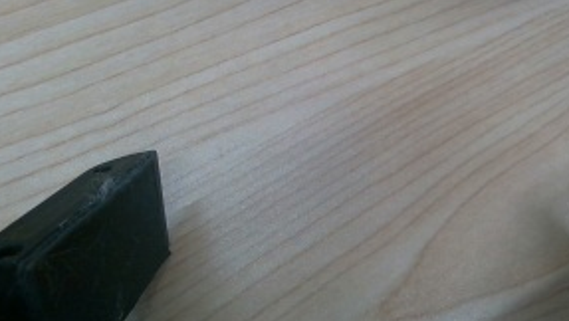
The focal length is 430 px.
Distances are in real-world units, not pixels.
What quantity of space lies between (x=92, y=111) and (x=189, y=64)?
0.090 feet

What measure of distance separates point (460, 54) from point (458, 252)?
2.19 inches

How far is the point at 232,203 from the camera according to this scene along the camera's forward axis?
0.104 m

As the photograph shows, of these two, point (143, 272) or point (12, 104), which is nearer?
point (143, 272)

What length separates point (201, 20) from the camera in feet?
0.416

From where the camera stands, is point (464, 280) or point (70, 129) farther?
point (70, 129)

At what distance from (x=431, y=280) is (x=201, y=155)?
62 millimetres

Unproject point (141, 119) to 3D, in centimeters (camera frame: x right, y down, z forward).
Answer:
(-3.6, -1.0, 11.5)

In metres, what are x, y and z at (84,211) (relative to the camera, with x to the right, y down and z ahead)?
(-0.030, 0.008, 0.069)

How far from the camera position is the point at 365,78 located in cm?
11.4

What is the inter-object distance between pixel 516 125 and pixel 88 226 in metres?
0.097

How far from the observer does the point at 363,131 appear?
0.108 meters

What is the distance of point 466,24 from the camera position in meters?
0.118

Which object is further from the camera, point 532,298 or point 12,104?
point 12,104

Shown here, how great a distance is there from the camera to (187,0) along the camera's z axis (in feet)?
0.427

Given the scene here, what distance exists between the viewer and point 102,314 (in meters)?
0.072

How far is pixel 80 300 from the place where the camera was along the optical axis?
6.7cm

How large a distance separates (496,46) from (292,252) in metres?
0.080

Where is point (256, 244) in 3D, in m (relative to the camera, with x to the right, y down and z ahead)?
(-0.006, 0.019, 0.099)

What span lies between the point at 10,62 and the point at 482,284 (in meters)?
0.134

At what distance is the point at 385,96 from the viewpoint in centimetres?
11.1
